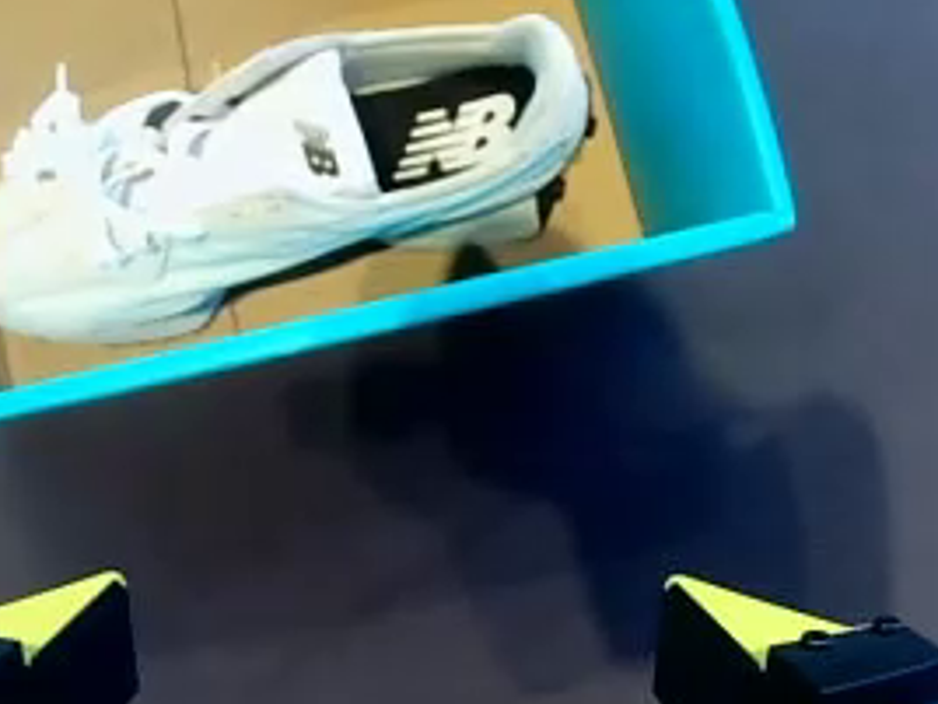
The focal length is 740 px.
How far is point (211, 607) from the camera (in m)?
0.362
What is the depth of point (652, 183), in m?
0.325
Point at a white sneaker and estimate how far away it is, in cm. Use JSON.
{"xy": [267, 180], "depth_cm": 25.2}
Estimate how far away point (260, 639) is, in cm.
36.2
